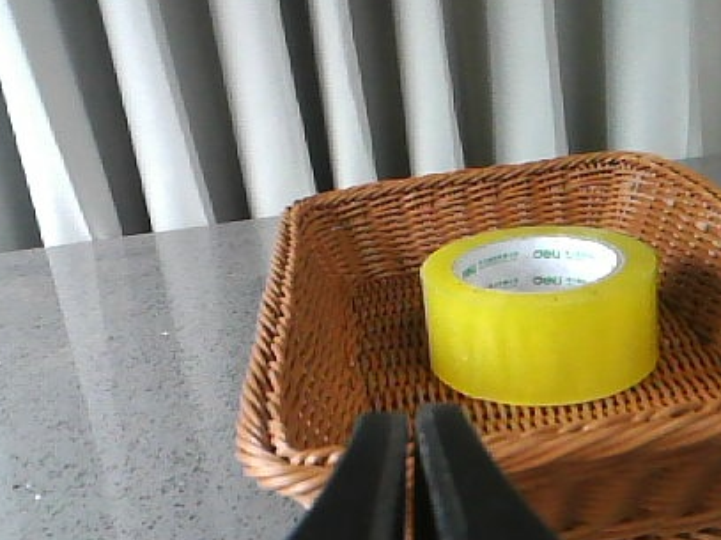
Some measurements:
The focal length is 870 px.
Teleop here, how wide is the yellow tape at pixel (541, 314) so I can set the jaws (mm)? 106
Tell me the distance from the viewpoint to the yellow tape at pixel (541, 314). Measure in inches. 14.5
